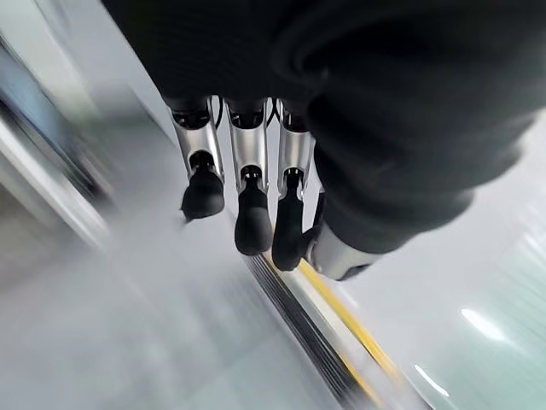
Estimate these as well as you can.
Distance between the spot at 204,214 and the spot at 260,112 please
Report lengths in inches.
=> 2.2 in
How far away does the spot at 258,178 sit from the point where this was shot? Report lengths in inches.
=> 5.7 in
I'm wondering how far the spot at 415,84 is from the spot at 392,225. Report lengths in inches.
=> 1.4 in
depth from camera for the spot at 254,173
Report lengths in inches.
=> 5.7 in
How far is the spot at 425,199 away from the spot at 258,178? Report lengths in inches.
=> 3.7 in
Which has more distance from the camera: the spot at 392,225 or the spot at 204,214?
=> The spot at 204,214
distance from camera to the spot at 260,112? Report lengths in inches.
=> 5.0 in
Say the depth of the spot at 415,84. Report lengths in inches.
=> 1.8 in
